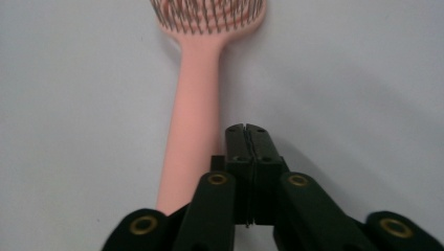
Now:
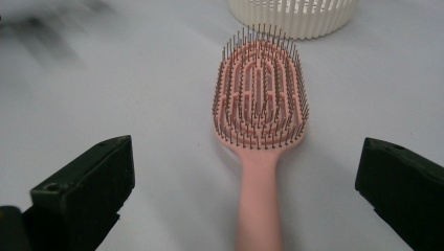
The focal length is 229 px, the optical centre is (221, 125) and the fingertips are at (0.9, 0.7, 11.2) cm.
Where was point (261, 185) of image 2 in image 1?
[200, 71]
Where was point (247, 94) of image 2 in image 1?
out of view
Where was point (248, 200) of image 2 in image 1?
[184, 86]
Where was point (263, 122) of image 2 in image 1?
[212, 5]
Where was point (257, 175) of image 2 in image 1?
[196, 61]
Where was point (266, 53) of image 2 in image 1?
out of view
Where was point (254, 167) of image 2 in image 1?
[194, 53]
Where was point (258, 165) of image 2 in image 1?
[198, 51]
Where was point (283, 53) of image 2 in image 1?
out of view
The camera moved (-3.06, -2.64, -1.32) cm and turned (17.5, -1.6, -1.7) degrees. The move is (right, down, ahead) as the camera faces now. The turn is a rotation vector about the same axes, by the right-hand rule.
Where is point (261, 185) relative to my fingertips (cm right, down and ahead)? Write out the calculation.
In image 1: (200, 71)
Lens distortion: small
With the camera's turn undone = (200, 71) rotated by (-17.5, 1.6, 1.7) degrees = (207, 141)
Shift in x = 207 - 261 = -54 px
Pixels from centre = 207 - 221 = -14 px
Depth = (focal length · move right - pixels from centre · move ahead) / shift = (229 · (-3.06) - (-14) · (-1.32)) / (-54) = (-700.74 - 18.48) / (-54) = -719.22 / (-54) = 13.3 cm
Right of the camera = (x - centre x) · depth / focal length = (261 - 221) · 13.3 / 229 = 2.3 cm
Down from the camera = (y - centre y) · depth / focal length = (185 - 125) · 13.3 / 229 = 3.5 cm
From the fingertips = (right, down, depth) - fingertips = (2.3, 3.5, 13.3) - (0.9, 0.7, 11.2) = (1.4, 2.8, 2.1) cm
Is that point where the fingertips would close? no
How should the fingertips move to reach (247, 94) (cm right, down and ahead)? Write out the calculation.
In image 1: out of view, so can't triangulate
Depth ≈ 18.9 cm
Right of the camera = (x - centre x) · depth / focal length = (247 - 221) · 18.9 / 229 = 2.1 cm
Down from the camera = (y - centre y) · depth / focal length = (94 - 125) · 18.9 / 229 = -2.6 cm
From the fingertips = (right, down, depth) - fingertips = (2.1, -2.6, 18.9) - (0.9, 0.7, 11.2) = (1.2, -3.3, 7.7) cm
Is that point where the fingertips would close? no
